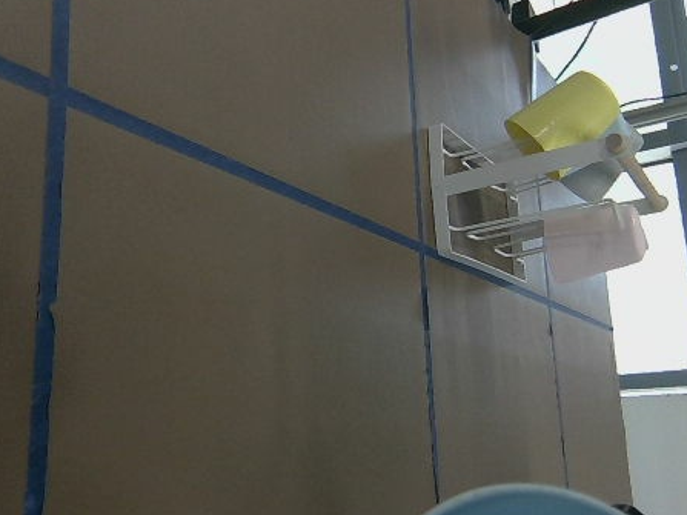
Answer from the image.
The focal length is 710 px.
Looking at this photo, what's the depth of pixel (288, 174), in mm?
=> About 488 mm
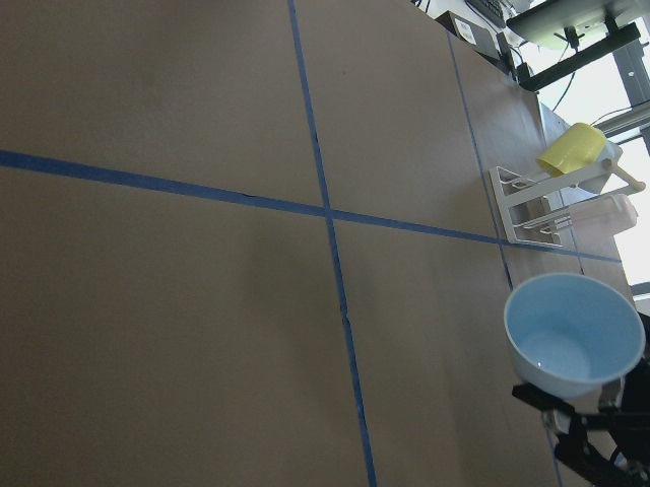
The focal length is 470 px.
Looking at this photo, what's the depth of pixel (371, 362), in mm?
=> About 448 mm
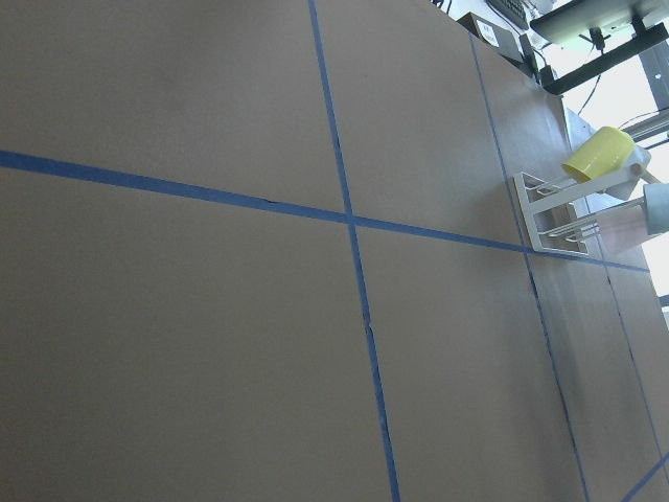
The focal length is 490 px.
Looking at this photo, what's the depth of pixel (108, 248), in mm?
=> About 295 mm
